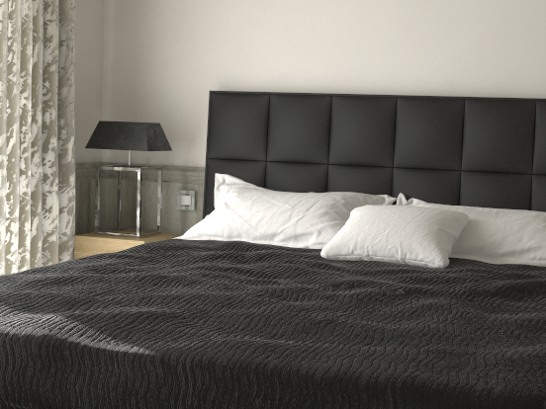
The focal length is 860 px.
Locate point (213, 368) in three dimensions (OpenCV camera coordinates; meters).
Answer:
(-0.16, 0.45, 2.38)

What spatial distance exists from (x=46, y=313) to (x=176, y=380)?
696 mm

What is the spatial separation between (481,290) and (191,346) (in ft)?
4.43

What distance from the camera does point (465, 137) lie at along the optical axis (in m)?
4.82

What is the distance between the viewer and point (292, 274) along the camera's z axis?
3708mm

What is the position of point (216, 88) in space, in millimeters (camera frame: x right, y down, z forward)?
(-355, -736, 5506)

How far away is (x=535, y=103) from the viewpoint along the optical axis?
15.4 feet

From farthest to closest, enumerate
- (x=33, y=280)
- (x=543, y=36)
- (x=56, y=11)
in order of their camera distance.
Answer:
(x=56, y=11) > (x=543, y=36) > (x=33, y=280)

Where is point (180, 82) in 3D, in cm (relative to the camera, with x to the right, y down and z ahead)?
(-59, -78, 560)

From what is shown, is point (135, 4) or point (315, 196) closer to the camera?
point (315, 196)

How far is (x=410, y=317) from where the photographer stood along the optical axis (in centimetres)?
292

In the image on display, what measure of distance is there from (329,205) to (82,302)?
6.35 feet

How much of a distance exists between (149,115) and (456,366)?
3756 millimetres

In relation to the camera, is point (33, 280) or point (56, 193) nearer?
point (33, 280)

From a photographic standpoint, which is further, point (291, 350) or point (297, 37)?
point (297, 37)

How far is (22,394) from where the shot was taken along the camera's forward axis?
102 inches

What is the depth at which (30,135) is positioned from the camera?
4951 millimetres

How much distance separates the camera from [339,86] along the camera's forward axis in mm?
5201

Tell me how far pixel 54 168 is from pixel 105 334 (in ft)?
8.90

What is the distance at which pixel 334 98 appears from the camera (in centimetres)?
512

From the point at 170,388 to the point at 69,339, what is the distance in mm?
359

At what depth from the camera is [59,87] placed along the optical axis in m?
5.21

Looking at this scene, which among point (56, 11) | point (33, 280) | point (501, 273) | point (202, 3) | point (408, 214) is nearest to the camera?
point (33, 280)
